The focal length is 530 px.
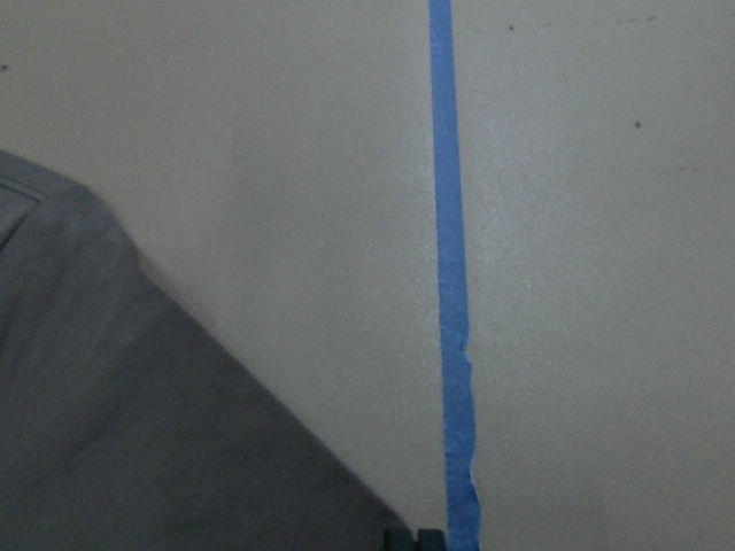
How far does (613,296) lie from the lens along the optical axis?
0.607ft

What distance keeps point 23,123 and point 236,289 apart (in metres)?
0.14

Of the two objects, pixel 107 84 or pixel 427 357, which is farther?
pixel 107 84

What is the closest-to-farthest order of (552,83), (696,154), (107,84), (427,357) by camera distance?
(427,357), (696,154), (552,83), (107,84)

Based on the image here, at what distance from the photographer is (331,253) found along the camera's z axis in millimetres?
203

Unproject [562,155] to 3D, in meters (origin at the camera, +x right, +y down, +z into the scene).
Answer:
(0.077, -0.047, 0.211)

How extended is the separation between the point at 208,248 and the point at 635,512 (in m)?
0.17

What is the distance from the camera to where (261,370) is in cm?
18.7

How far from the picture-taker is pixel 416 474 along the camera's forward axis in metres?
0.17

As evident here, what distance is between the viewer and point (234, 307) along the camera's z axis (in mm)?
198

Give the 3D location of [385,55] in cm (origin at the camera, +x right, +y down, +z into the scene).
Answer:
(0.7, -10.0, 24.3)

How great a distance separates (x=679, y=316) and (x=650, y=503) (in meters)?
0.06

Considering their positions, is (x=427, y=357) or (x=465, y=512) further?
(x=427, y=357)

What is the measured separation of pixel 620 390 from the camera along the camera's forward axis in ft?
0.56

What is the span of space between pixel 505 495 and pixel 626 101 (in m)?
0.16

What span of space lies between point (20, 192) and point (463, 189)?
0.19 meters

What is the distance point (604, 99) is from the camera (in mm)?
221

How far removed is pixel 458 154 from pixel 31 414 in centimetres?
18.7

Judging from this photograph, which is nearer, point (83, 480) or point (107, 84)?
point (83, 480)

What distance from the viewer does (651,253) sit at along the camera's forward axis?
19.0 centimetres

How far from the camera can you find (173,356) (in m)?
0.19

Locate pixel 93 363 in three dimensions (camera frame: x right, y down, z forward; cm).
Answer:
(-10.0, 3.3, 19.3)

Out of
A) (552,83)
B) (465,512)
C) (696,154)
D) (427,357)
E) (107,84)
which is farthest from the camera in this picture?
(107,84)
